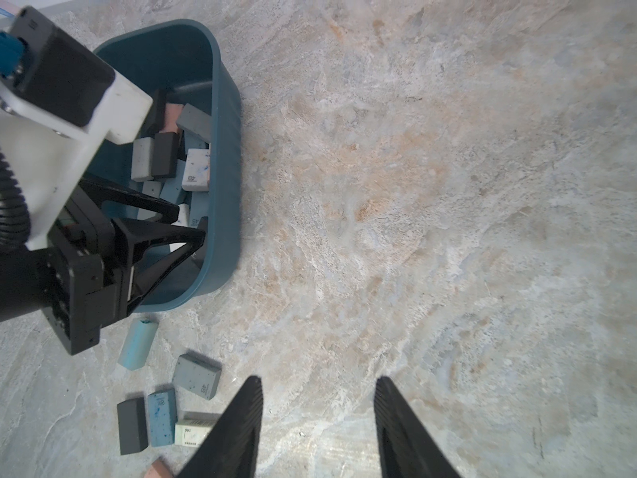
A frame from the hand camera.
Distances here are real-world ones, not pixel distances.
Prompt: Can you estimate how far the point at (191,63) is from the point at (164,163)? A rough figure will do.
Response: approx. 0.10 meters

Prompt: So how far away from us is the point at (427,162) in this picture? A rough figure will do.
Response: approx. 0.24 meters

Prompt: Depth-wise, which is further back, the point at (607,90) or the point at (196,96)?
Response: the point at (196,96)

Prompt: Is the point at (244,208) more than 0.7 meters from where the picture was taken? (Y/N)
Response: N

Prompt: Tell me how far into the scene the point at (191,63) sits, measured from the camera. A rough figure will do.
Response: approx. 0.28 meters

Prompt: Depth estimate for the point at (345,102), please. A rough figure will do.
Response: approx. 0.27 meters

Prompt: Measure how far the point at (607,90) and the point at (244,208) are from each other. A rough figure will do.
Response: approx. 0.33 meters

